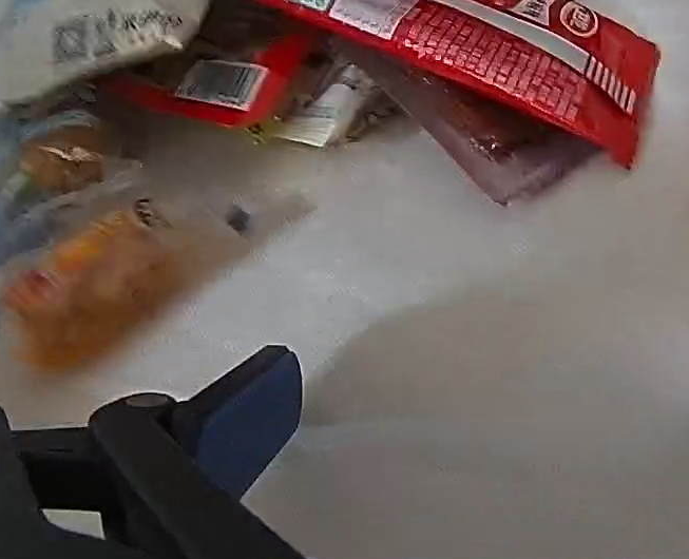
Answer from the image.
Prompt: Tell me the distance from the viewpoint to the point at (278, 492).
Response: roughly 159 mm

Prompt: Of the point at (464, 454) and the point at (234, 165), which has the smaller depth?
Response: the point at (464, 454)

Prompt: What depth does the camera see the point at (572, 132) at?
Response: roughly 192 mm

Prompt: How far does the camera sit from the point at (445, 142)?
Response: roughly 195 mm

